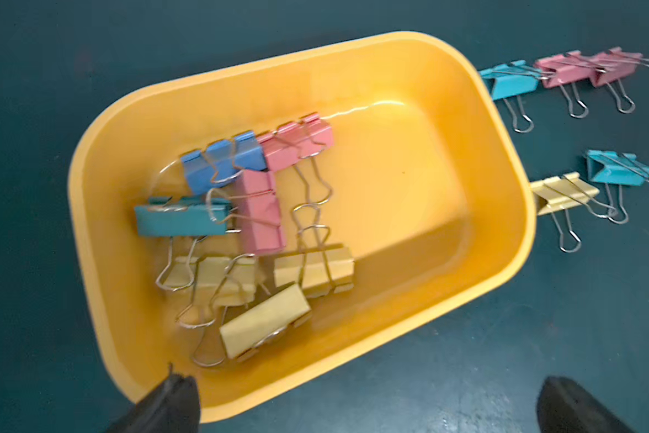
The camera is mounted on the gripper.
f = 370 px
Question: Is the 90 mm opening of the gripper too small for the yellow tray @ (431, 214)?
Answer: Yes

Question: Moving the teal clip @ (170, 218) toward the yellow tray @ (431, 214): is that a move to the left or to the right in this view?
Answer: right

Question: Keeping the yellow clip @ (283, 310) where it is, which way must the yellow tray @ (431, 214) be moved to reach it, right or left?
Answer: left

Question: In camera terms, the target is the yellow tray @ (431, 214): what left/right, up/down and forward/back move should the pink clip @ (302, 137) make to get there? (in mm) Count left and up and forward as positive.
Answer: [-93, -51, 22]

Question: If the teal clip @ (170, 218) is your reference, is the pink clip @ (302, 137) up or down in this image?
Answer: up

